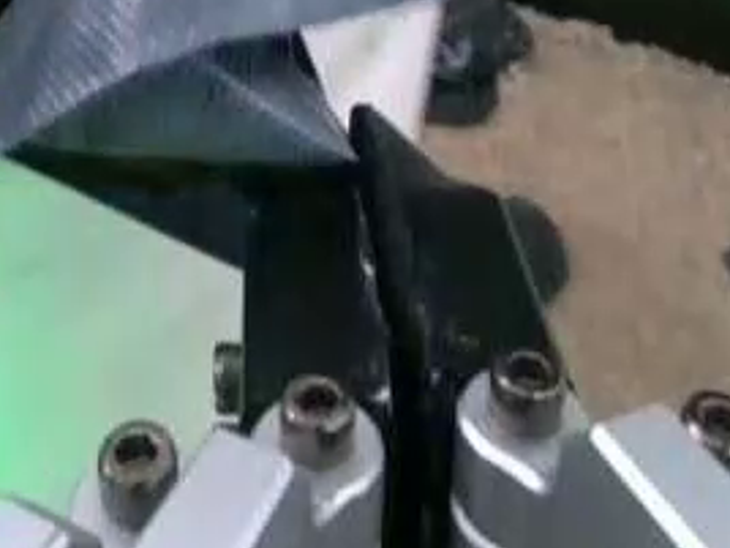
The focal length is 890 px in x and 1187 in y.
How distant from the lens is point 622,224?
20.79 inches

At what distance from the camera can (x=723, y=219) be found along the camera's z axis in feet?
1.744

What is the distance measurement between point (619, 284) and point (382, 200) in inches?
16.05

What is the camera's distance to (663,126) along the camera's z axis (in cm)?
56.8

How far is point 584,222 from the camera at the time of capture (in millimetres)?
527

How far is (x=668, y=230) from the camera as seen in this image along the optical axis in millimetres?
526

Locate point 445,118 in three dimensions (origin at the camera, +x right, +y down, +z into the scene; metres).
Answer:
(0.049, -0.073, 0.559)

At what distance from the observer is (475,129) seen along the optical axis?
1.835 ft

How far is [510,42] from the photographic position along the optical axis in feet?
1.912

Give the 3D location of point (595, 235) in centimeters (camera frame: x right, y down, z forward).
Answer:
(12.9, -1.8, 52.3)

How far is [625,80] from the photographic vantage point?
58.8cm

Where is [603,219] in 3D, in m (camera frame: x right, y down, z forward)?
(0.135, -0.025, 0.529)

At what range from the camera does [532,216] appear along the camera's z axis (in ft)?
1.727
